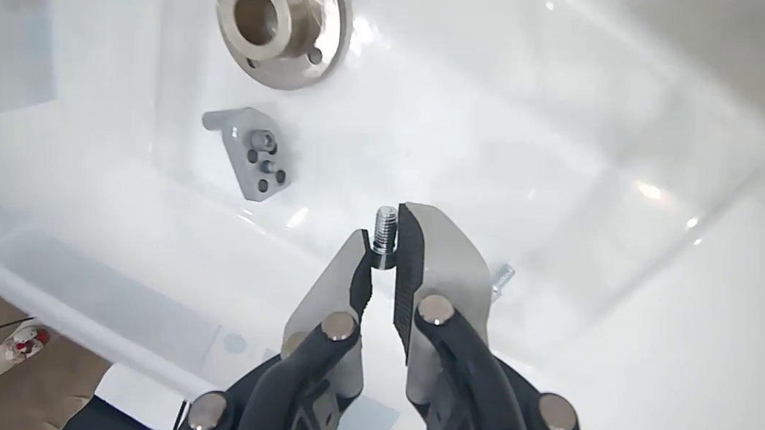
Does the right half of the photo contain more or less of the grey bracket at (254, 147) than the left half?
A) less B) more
A
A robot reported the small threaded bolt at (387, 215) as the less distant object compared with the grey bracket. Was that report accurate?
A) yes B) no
A
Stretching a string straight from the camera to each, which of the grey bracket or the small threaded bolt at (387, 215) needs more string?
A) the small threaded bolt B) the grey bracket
B
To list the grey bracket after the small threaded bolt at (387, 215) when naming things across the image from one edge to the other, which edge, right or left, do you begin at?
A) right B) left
A
